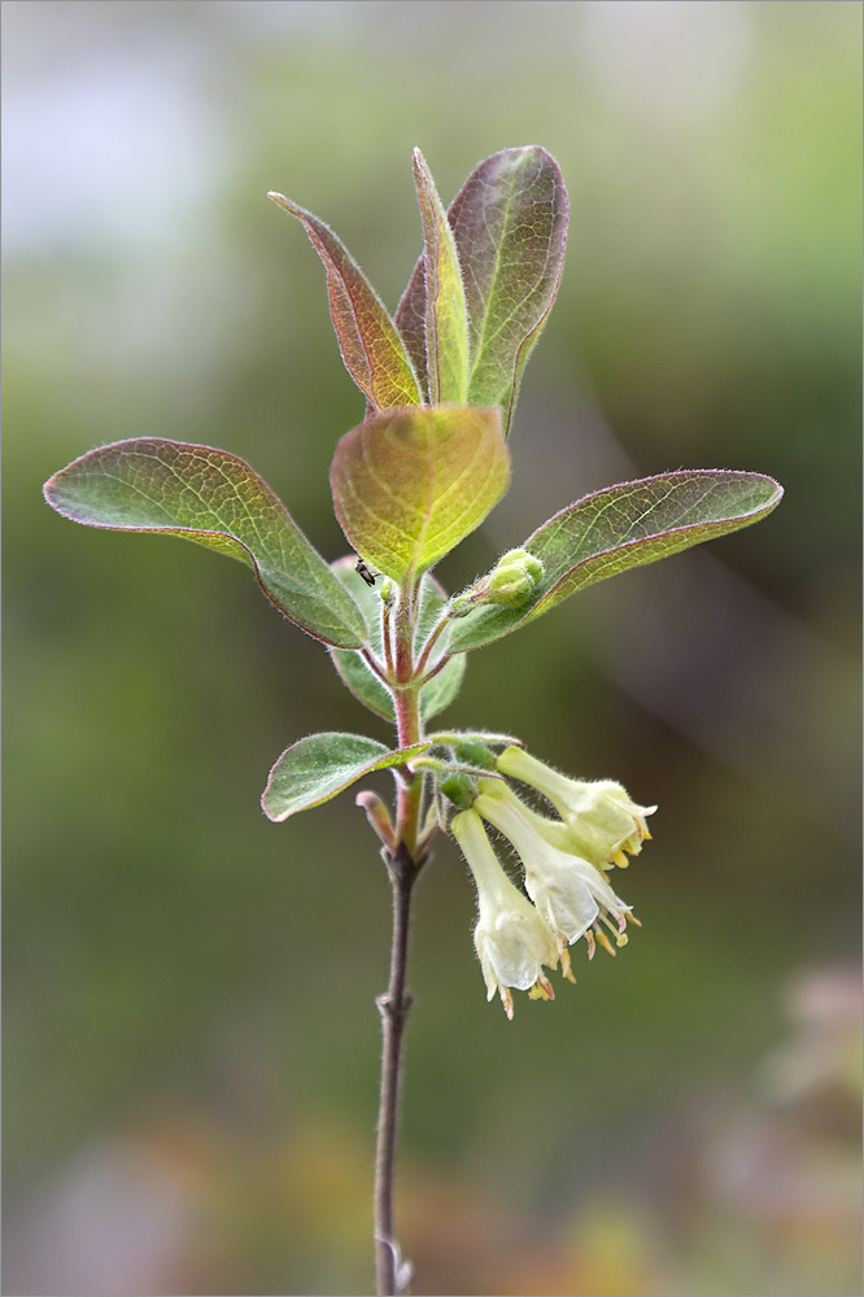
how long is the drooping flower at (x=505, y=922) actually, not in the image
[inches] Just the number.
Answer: 0.7
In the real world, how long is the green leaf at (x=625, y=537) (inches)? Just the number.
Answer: 1.1
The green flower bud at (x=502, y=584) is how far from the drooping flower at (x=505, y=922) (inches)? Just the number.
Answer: 1.1
